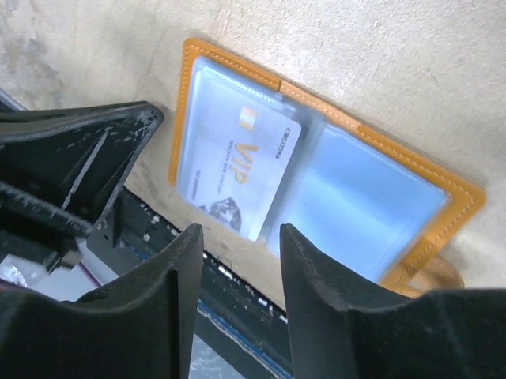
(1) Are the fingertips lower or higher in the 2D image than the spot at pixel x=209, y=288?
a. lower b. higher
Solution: b
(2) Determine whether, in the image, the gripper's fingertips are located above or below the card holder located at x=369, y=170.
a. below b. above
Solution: a
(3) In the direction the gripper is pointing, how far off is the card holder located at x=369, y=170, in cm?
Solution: 2.0 centimetres.
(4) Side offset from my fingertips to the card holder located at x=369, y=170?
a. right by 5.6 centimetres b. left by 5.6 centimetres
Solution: a
